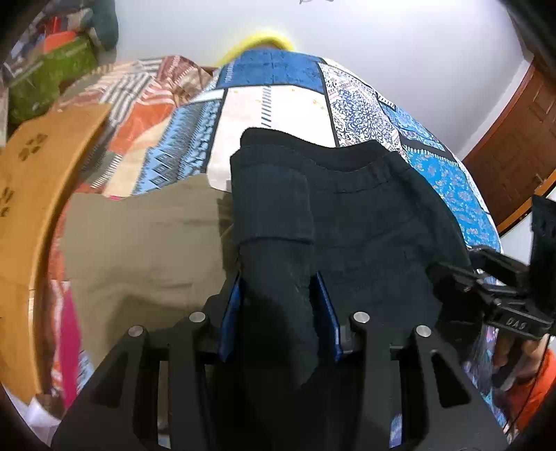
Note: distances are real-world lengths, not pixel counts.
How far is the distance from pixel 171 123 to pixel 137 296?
0.269 meters

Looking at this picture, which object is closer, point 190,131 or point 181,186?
point 181,186

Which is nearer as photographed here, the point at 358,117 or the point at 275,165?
the point at 275,165

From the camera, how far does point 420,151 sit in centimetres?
36.3

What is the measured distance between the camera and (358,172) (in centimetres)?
18.6

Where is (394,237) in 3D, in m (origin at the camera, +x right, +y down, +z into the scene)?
(0.096, 0.011, 0.158)

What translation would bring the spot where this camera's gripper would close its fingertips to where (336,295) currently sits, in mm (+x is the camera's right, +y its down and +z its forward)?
(27, -2, -38)

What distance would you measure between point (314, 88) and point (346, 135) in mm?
107

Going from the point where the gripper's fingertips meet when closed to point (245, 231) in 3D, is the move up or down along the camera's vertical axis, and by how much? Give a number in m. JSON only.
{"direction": "up", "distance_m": 0.031}

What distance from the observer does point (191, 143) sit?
9.22 inches

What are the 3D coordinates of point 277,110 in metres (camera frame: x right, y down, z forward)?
(-0.002, -0.159, 0.269)

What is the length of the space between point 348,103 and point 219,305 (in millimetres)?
367

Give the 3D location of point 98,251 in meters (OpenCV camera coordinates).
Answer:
(-0.110, 0.017, 0.094)

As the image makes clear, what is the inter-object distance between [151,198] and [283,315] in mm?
128

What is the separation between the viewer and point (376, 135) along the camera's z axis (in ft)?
1.027

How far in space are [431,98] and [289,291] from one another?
6.009 feet

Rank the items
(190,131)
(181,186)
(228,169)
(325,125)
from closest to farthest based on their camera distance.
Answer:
(181,186)
(228,169)
(190,131)
(325,125)

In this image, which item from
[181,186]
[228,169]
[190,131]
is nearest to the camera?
[181,186]

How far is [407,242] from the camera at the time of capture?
15.7 centimetres

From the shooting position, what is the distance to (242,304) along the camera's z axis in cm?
9.8

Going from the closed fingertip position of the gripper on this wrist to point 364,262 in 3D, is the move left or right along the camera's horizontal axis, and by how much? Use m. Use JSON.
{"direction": "right", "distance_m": 0.063}

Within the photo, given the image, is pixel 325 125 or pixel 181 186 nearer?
pixel 181 186

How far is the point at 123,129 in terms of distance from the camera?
33.1cm

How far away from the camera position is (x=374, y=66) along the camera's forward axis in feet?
3.132

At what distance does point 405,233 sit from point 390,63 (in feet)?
4.622

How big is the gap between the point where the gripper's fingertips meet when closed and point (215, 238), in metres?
0.049

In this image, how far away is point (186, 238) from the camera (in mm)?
126
